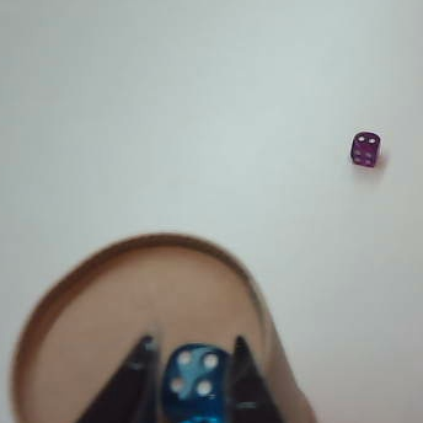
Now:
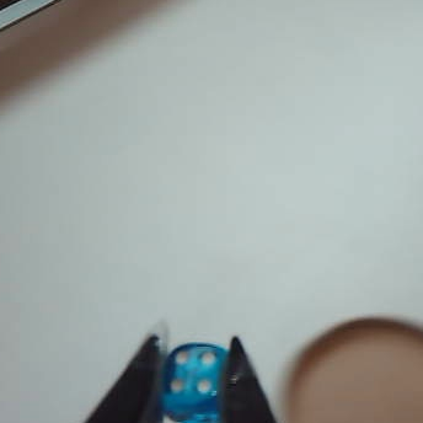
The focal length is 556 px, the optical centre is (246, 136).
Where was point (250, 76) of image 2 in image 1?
[76, 25]
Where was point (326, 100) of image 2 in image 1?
[158, 41]
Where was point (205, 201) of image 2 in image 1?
[27, 160]
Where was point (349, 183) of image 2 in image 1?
[182, 121]
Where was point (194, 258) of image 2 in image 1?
[14, 222]
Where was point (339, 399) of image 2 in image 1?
[97, 323]
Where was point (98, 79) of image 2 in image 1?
out of view
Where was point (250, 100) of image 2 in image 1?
[76, 49]
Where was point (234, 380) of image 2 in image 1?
on the gripper
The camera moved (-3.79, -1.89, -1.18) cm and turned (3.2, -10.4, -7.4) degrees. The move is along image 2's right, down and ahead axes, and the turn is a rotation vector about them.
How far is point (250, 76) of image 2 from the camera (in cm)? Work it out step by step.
Same point in image 1: (76, 25)
Lens distortion: small
With the camera's turn undone = (76, 25) rotated by (-3.2, 10.4, 7.4) degrees = (195, 47)
Parallax in x = 195 - 250 = -55 px
Pixels from centre = 195 - 246 = -51 px
Depth = (focal length * move right - pixels from centre * move ahead) / parallax = (556 * (-3.79) - (-51) * (-1.18)) / (-55) = (-2107.24 - 60.18) / (-55) = -2167.42 / (-55) = 39.4 cm
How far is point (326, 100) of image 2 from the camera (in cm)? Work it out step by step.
Same point in image 1: (158, 41)
Lens distortion: small
With the camera's turn undone = (158, 41) rotated by (-3.2, 10.4, 7.4) degrees = (270, 70)
Parallax in x = 270 - 326 = -56 px
Pixels from centre = 270 - 246 = 24 px
Depth = (focal length * move right - pixels from centre * move ahead) / parallax = (556 * (-3.79) - 24 * (-1.18)) / (-56) = (-2107.24 - (-28.32)) / (-56) = -2078.92 / (-56) = 37.1 cm
